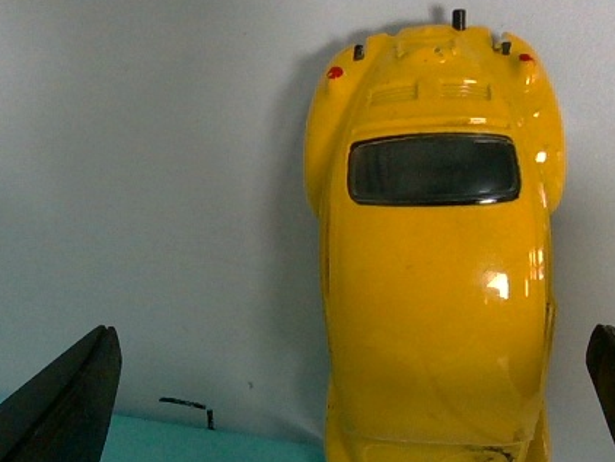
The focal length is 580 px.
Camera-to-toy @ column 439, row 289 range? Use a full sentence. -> The toy @ column 439, row 289 is at a depth of 8.3 cm.
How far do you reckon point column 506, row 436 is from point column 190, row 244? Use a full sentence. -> distance from point column 506, row 436 to point column 190, row 244 is roughly 7.4 cm
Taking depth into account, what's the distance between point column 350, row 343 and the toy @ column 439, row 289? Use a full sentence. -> From point column 350, row 343 to the toy @ column 439, row 289 it is 1.6 cm.
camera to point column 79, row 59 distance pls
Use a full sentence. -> Point column 79, row 59 appears at a camera distance of 12.1 cm.
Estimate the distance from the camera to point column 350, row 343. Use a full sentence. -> The camera is separated from point column 350, row 343 by 8.9 cm.
